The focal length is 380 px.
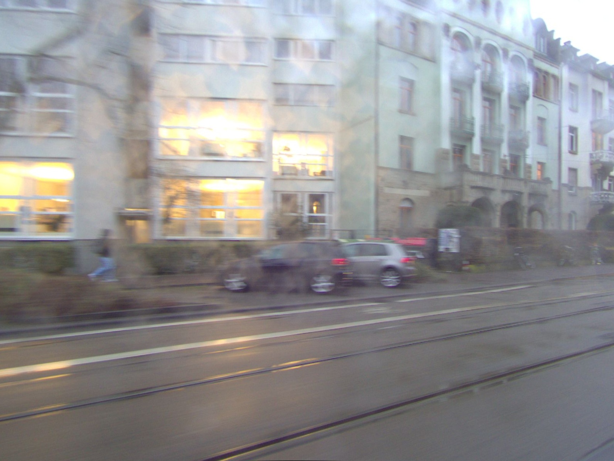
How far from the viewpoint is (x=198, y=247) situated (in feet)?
49.3

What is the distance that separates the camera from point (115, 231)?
57.1ft

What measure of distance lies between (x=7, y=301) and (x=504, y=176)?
26.1 m

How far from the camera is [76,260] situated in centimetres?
1402

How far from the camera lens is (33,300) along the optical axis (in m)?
6.95

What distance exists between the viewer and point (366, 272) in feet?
40.3

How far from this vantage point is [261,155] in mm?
18604

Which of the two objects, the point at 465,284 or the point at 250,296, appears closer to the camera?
the point at 250,296

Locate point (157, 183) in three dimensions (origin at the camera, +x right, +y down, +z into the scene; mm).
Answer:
(-5935, -1801, 14931)

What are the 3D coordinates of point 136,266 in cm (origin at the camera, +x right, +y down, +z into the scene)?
(-646, 130, 1415)

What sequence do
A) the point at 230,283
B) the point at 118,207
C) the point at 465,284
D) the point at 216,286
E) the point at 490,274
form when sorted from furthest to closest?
the point at 118,207, the point at 490,274, the point at 465,284, the point at 216,286, the point at 230,283

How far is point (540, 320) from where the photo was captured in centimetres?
700

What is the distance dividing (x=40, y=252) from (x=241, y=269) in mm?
6959

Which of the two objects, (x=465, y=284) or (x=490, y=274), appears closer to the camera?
(x=465, y=284)

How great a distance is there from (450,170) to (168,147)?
1661 cm

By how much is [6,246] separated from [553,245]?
2538 centimetres

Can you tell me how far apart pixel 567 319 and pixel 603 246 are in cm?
2288

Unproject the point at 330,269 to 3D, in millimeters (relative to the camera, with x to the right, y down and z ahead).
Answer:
(629, 1008, 10259)

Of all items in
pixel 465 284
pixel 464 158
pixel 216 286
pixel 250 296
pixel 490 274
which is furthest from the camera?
pixel 464 158

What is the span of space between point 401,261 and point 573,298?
4.47 m

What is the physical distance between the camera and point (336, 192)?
2428 cm

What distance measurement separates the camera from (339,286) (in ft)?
38.9

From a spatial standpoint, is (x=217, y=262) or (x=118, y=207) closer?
(x=217, y=262)
